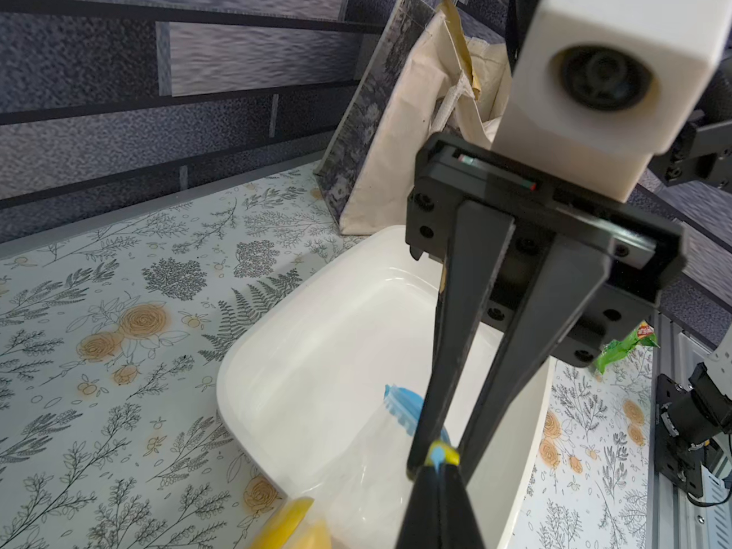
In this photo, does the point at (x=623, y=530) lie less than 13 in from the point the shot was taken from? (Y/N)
N
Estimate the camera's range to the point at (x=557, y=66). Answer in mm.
69 mm
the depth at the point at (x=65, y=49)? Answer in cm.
41.0 cm
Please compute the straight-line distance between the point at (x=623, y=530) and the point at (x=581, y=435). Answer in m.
0.106 m
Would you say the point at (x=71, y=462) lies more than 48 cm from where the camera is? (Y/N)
N
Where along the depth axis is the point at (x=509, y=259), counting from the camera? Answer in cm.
12.8 cm
